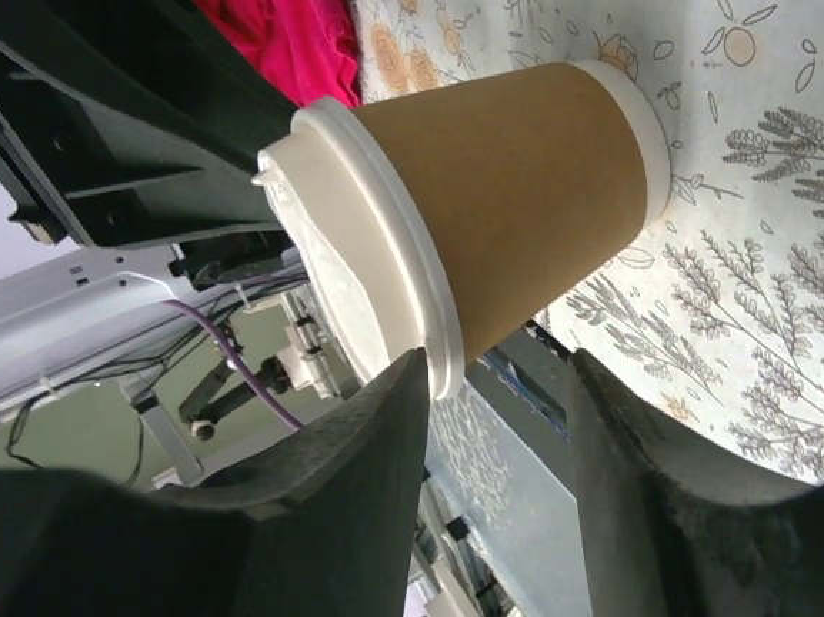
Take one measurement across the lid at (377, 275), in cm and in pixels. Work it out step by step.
Physical size: about 8.3 cm
Opposite edges: (295, 115), (439, 397)
Size in pixels = sqrt((439 - 295)^2 + (397 - 115)^2) = 317 px
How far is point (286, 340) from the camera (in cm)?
159.4
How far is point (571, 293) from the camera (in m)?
0.28
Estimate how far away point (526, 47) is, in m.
0.23
